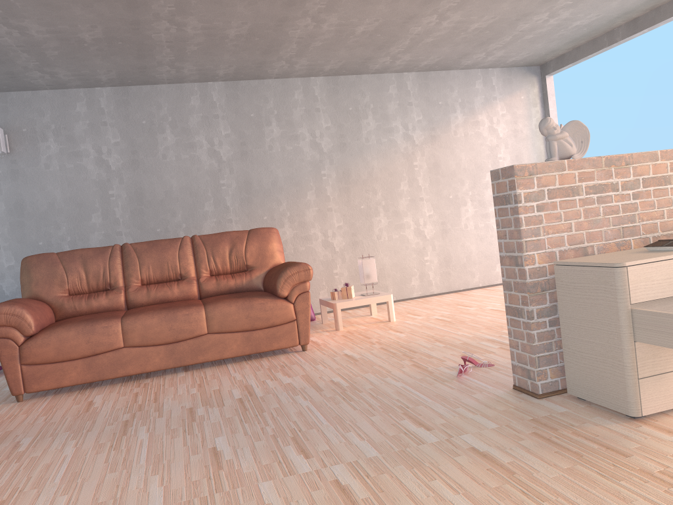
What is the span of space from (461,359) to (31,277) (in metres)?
3.26

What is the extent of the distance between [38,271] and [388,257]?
3.40 metres

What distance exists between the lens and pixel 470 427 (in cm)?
238

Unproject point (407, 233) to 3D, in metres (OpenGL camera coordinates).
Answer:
(0.77, 0.21, -6.38)

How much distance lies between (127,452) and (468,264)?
4733 mm

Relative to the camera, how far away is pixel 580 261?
244 cm

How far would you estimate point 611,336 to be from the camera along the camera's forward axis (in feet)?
7.49

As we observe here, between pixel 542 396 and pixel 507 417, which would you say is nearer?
pixel 507 417

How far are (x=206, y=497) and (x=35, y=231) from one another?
422 cm

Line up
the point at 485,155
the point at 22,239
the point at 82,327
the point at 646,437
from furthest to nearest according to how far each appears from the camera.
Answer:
1. the point at 485,155
2. the point at 22,239
3. the point at 82,327
4. the point at 646,437

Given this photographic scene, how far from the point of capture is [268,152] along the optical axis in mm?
5959

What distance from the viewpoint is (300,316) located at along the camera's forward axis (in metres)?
4.28

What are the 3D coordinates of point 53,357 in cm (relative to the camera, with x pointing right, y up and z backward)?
(-185, -69, -382)

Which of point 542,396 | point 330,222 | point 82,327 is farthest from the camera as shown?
point 330,222

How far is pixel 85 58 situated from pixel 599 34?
189 inches

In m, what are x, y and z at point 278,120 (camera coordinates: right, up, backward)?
(-0.60, 1.36, -5.99)

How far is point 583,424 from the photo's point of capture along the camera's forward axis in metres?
2.27

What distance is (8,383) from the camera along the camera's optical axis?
3760mm

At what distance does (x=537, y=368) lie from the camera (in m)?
2.62

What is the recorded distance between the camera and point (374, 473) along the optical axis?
6.75 feet

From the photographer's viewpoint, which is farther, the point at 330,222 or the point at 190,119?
the point at 330,222

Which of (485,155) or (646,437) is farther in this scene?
(485,155)

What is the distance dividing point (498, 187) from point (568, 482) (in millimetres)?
1370
